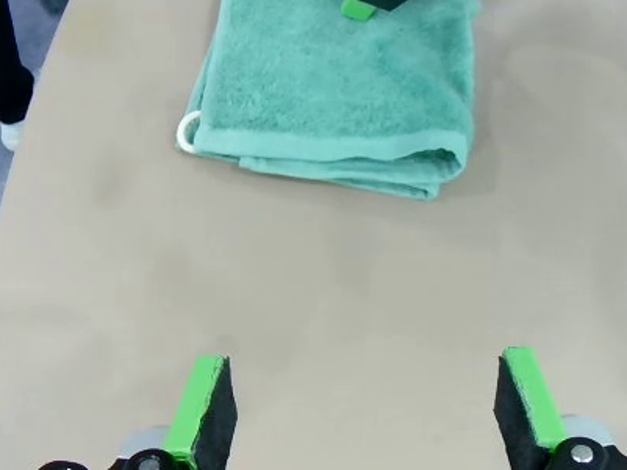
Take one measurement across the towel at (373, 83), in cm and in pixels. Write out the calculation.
True size ≈ 19.2 cm
Endpoints: (208, 52), (472, 103)
Size in the image = √((472 - 208)² + (103 - 52)²) = 269 px
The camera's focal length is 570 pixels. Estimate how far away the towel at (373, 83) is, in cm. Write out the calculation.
Depth = focal length × true size / size in the image = 570 × 19.2 / 269 = 40.7 cm
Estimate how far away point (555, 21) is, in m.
0.447
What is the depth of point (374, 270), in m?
0.373
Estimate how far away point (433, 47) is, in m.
0.400
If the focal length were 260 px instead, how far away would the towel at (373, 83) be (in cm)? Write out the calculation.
Depth = focal length × true size / size in the image = 260 × 19.2 / 269 = 18.6 cm
